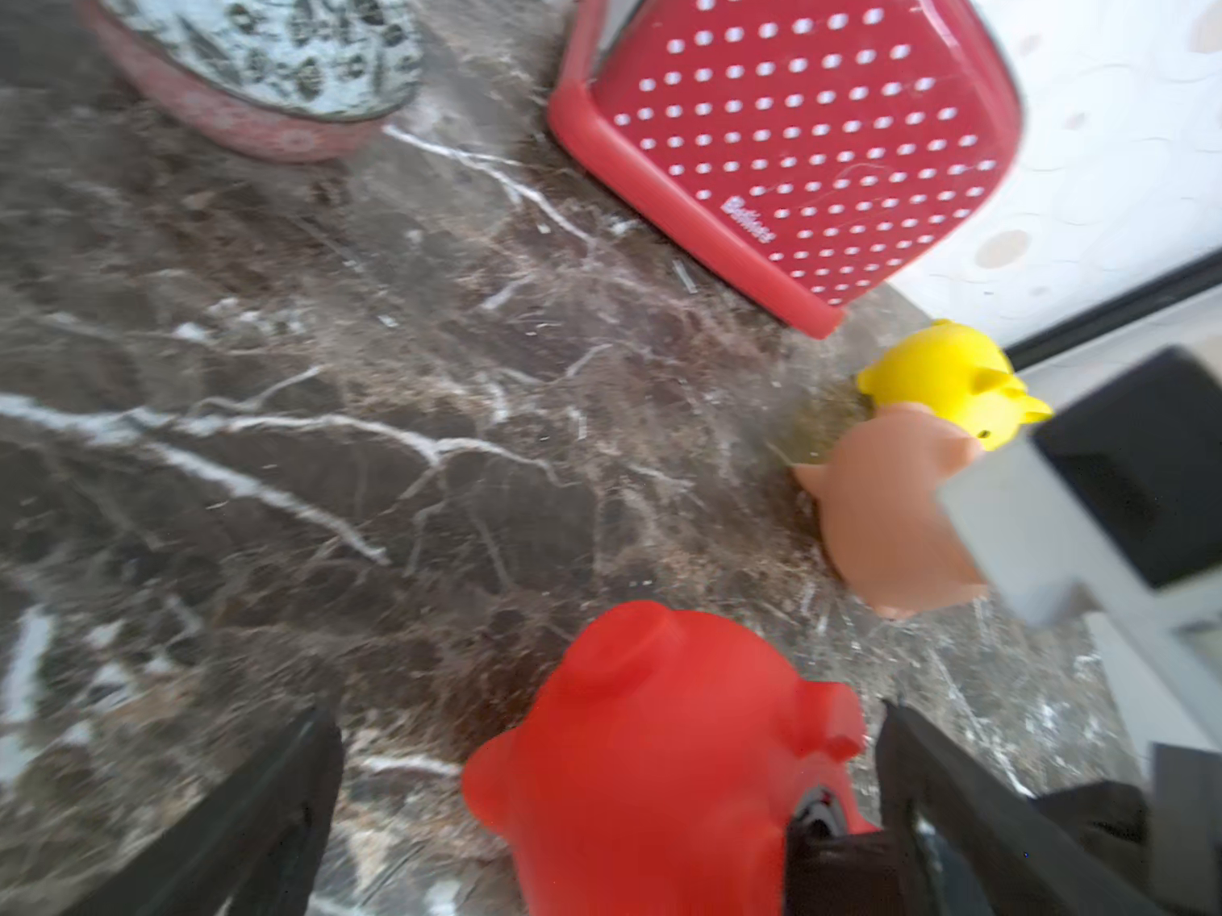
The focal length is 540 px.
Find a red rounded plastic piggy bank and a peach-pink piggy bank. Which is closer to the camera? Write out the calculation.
Red rounded plastic piggy bank: at (674, 743), depth ≈ 13.7 cm
Peach-pink piggy bank: at (900, 558), depth ≈ 31.1 cm
Comparison: 13.7 < 31.1
Closer: red rounded plastic piggy bank
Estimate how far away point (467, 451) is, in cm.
23.7
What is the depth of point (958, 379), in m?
0.43
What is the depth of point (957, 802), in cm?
7.3
